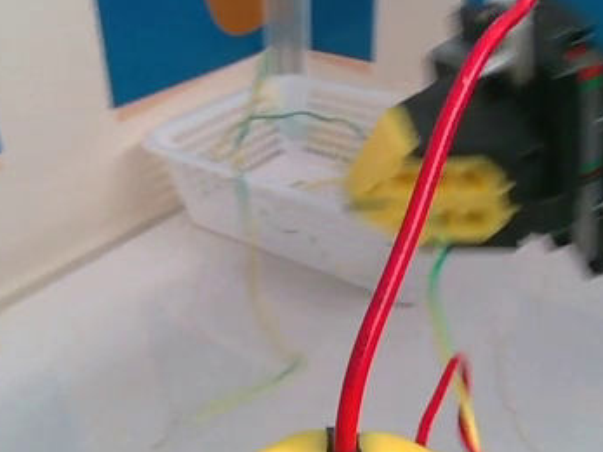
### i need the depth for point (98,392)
The distance between the camera and point (98,392) comes out to 531 mm.

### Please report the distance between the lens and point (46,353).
Relative to the camera, point (46,353) sits at a depth of 571 mm.

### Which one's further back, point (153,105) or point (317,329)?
Ranking point (153,105) and point (317,329) by depth, the farther comes out as point (153,105).

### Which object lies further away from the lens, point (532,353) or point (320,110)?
Of point (532,353) and point (320,110), the more distant from the viewpoint is point (320,110).

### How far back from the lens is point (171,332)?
The camera is separated from point (171,332) by 588 mm.

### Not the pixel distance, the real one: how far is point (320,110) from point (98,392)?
Point (320,110) and point (98,392) sit about 444 mm from each other.

